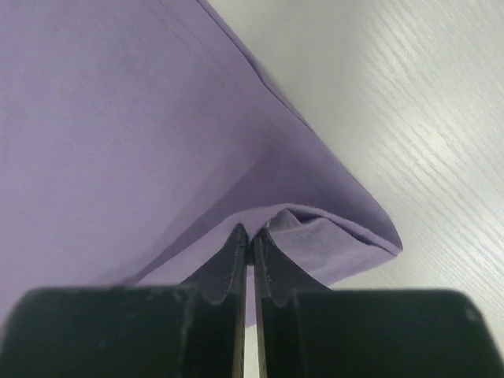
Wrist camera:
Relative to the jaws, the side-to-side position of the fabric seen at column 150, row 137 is 75 mm left.
